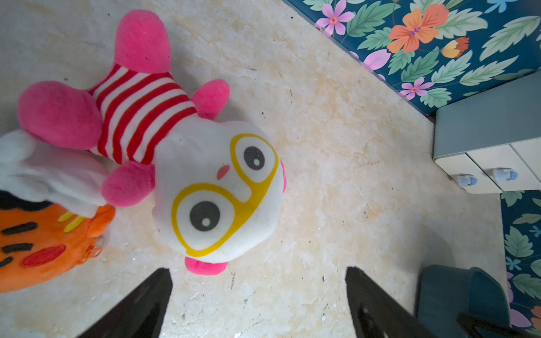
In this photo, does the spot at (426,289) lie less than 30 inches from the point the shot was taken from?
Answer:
yep
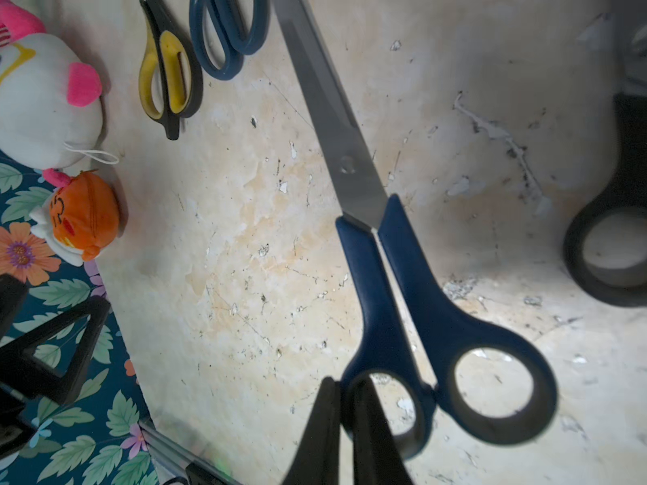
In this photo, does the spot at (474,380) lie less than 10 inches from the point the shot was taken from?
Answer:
yep
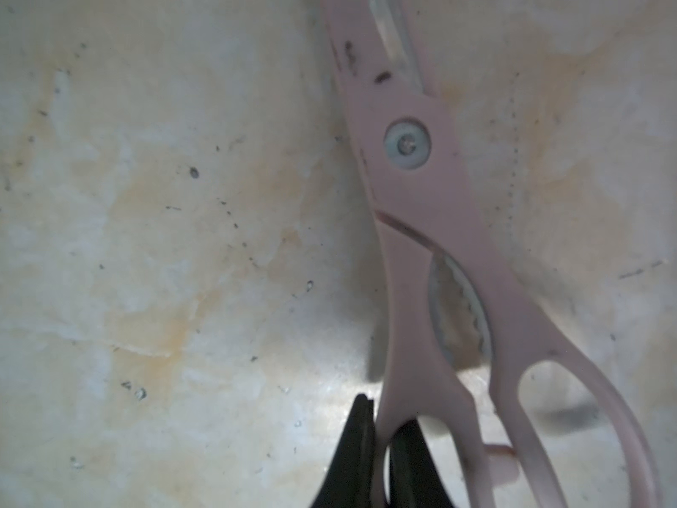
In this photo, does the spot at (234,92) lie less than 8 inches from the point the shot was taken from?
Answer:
yep
